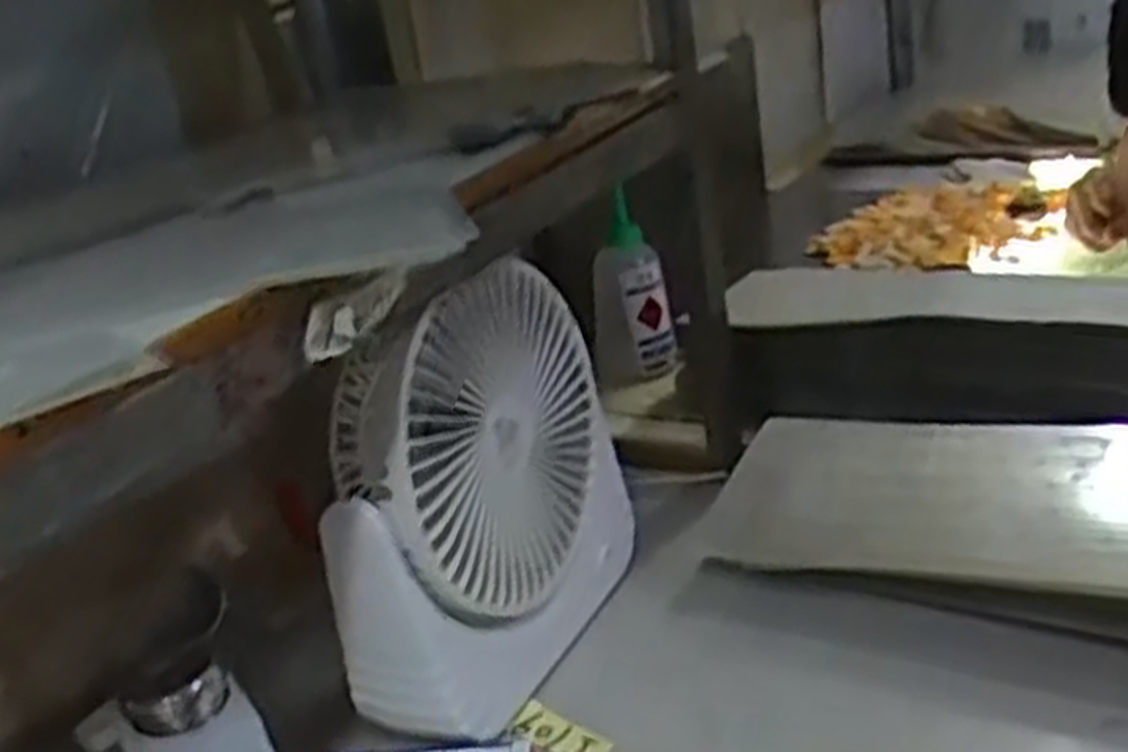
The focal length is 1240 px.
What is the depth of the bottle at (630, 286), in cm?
91.3
